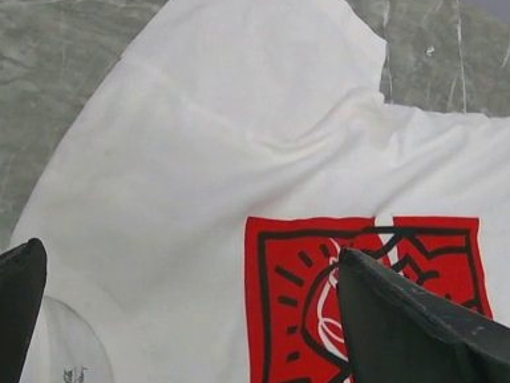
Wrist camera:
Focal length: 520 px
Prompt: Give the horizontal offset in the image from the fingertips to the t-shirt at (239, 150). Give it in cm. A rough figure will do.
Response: right by 3 centimetres

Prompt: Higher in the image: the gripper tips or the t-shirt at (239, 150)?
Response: the t-shirt at (239, 150)

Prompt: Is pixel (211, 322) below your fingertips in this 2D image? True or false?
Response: true

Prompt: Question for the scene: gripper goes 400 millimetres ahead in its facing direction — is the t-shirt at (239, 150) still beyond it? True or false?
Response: false

